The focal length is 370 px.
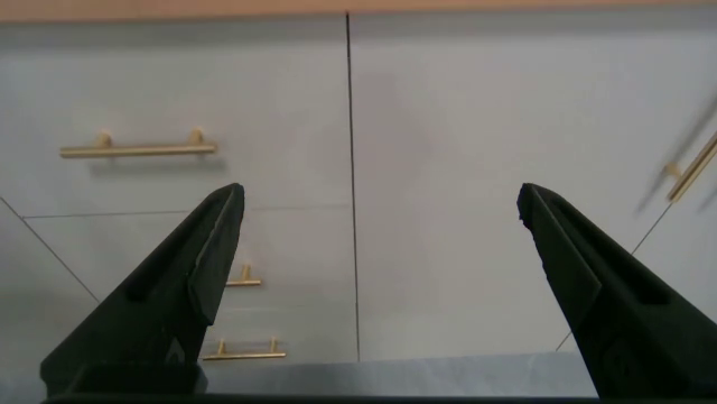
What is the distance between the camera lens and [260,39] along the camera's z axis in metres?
0.316

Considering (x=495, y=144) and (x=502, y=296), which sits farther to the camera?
(x=502, y=296)

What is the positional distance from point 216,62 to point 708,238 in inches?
28.59

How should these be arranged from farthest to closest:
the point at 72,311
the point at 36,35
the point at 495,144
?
the point at 72,311, the point at 495,144, the point at 36,35

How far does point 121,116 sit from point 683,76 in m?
0.559

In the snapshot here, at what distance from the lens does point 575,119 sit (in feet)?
1.300

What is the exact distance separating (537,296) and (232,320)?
1.891 ft

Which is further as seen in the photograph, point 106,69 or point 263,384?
point 263,384

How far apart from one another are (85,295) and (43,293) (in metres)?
0.061

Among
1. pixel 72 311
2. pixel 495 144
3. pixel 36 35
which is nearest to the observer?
pixel 36 35

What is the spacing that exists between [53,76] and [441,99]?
36.2cm

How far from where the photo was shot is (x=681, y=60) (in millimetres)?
347

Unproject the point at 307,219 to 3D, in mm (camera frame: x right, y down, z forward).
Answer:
(-65, 26, 492)

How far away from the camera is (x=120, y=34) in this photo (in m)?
0.303

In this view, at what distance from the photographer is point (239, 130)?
1.257ft

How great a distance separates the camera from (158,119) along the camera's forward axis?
1.200ft

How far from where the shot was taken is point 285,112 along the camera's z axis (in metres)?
0.372

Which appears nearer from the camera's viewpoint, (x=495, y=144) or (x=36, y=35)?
(x=36, y=35)

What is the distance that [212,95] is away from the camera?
0.352 meters

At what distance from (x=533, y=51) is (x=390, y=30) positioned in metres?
0.136

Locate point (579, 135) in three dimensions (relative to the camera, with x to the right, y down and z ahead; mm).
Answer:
(254, -73, 412)

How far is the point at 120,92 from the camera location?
342 millimetres

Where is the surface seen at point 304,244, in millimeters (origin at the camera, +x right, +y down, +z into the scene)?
(-75, 63, 531)
